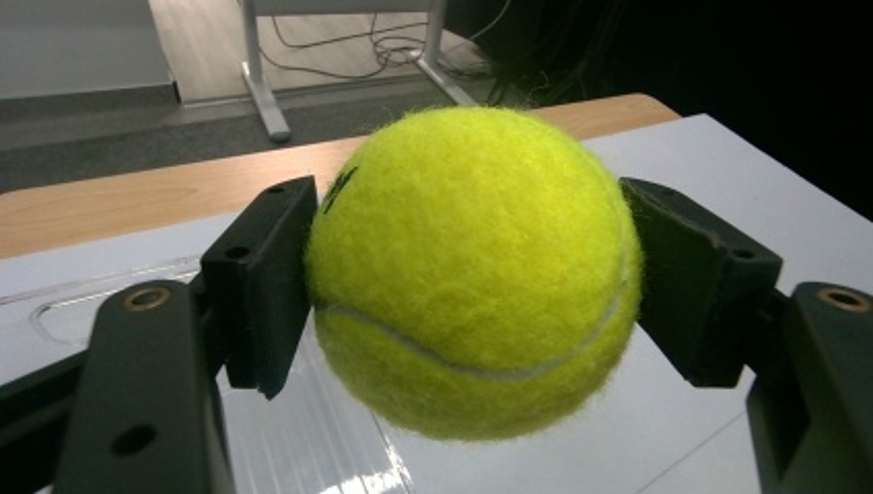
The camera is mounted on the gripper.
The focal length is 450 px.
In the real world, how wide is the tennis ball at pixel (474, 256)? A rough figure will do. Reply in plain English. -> Maybe 0.07 m.
